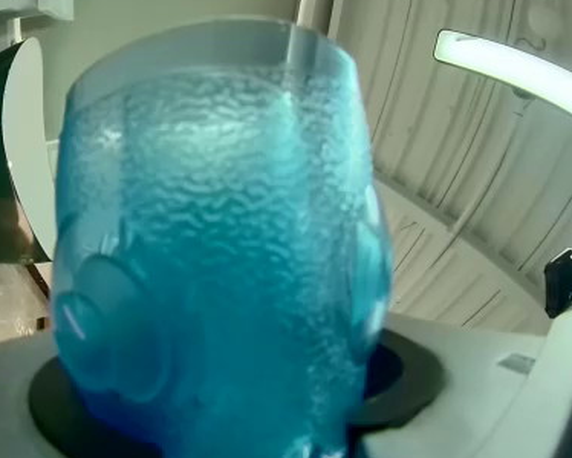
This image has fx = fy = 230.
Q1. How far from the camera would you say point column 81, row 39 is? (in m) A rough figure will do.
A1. I'd say 0.78 m.

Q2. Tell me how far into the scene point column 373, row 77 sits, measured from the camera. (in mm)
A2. Maybe 1689 mm.

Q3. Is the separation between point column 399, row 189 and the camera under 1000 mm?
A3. No

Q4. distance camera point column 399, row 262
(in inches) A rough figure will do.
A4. Depth: 83 in.

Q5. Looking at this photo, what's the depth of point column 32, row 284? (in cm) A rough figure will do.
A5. That's 129 cm.

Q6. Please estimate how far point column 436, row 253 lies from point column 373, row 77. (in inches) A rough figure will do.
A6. It's about 60 in.

